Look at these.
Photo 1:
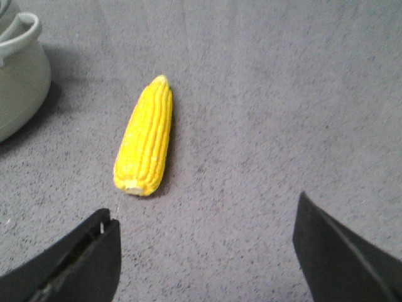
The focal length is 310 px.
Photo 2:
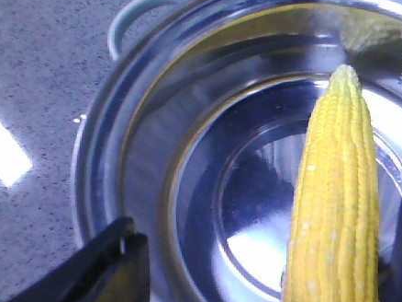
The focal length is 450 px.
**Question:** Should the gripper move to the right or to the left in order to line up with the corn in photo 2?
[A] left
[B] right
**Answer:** B

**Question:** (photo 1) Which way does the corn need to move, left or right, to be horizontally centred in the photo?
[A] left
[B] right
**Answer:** B

